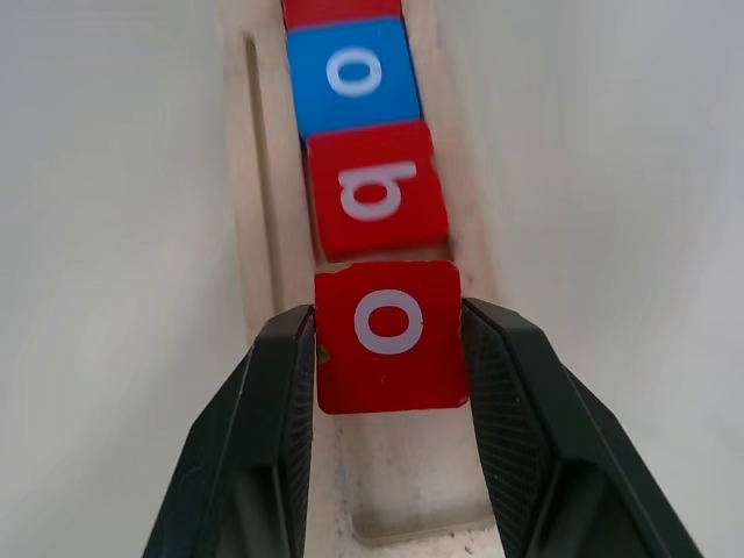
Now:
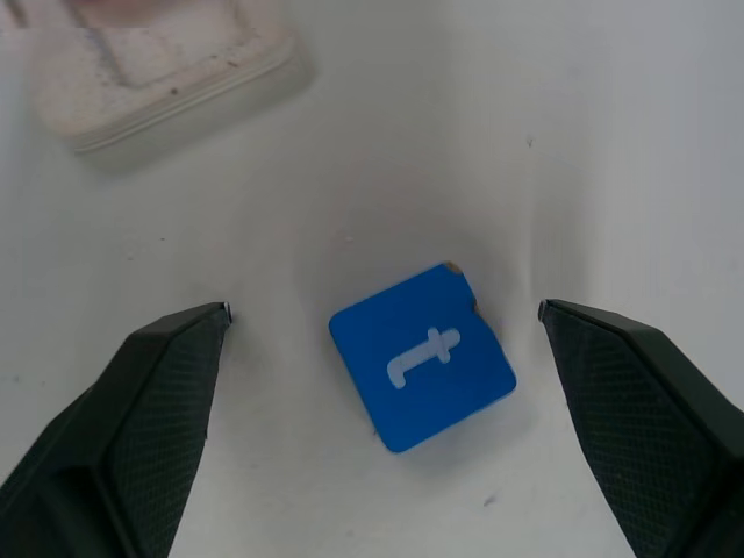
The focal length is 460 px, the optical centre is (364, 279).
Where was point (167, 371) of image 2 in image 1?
on the gripper
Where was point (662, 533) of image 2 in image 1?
on the gripper
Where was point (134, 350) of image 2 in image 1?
on the gripper
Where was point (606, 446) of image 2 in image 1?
on the gripper
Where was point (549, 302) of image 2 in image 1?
on the gripper
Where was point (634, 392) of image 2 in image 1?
on the gripper
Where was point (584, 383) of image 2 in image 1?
on the gripper
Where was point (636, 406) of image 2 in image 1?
on the gripper
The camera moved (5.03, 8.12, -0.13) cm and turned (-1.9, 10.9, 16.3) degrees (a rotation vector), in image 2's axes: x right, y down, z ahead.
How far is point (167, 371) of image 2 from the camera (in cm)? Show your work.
Match in image 1: it moves with the camera, so can't triangulate
Depth by eye ~ 7.1 cm
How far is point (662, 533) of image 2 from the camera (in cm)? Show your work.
Match in image 1: it moves with the camera, so can't triangulate
Depth by eye ~ 6.4 cm
